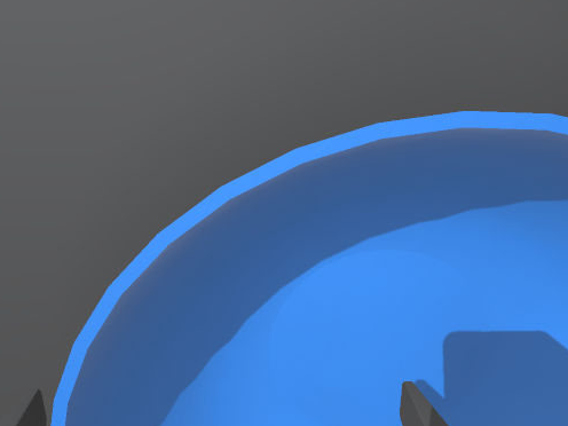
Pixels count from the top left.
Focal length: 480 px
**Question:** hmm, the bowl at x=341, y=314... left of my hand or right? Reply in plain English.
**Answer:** Measured against the claw, the bowl at x=341, y=314 lies right.

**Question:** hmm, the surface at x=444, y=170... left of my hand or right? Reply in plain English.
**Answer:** Measured against the claw, the surface at x=444, y=170 lies right.

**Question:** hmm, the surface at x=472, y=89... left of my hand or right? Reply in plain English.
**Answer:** Measured against the claw, the surface at x=472, y=89 lies right.

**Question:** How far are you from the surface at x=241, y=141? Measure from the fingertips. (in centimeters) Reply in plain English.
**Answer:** Straight-line range from the fingertips to the surface at x=241, y=141: 7.4 centimeters.

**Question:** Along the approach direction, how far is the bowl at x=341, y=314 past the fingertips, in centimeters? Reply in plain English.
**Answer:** Measured along the approach axis, the fingertips are short of the bowl at x=341, y=314 by 2.1 centimeters.

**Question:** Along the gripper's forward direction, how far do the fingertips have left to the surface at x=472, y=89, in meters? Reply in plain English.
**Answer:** Looking down the gripper's axis, the fingertips are behind the surface at x=472, y=89 by 0.027 meters.

